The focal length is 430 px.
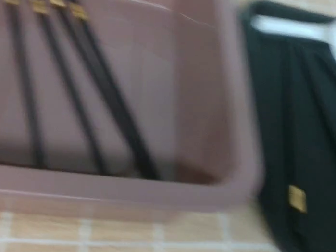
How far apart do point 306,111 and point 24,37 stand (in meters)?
0.259

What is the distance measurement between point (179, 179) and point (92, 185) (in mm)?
124

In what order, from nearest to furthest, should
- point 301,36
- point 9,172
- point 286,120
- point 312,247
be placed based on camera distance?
point 9,172 < point 312,247 < point 286,120 < point 301,36

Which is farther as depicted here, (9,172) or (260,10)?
(260,10)

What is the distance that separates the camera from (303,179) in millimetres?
346

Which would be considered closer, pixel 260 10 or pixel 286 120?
pixel 286 120

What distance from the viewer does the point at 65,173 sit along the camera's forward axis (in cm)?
21.6

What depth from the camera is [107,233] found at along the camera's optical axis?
0.294m

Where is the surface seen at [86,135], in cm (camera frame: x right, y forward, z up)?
(-6.1, 33.9, -0.7)

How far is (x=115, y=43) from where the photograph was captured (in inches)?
16.03

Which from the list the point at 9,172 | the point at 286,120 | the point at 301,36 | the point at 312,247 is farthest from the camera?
the point at 301,36

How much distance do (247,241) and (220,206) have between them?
0.101 metres

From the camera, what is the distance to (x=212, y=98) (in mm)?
304

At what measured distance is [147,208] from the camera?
0.718ft

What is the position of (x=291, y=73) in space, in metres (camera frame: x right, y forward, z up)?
(0.122, 0.421, 0.052)

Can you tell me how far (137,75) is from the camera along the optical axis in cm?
38.8

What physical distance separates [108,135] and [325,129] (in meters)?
0.195

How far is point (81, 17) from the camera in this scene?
41.5 centimetres

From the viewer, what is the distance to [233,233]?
311mm

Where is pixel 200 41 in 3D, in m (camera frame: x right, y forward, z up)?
(0.027, 0.358, 0.071)

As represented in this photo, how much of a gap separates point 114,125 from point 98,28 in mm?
114

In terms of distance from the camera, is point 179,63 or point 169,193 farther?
point 179,63

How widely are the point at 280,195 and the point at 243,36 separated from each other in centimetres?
18.3
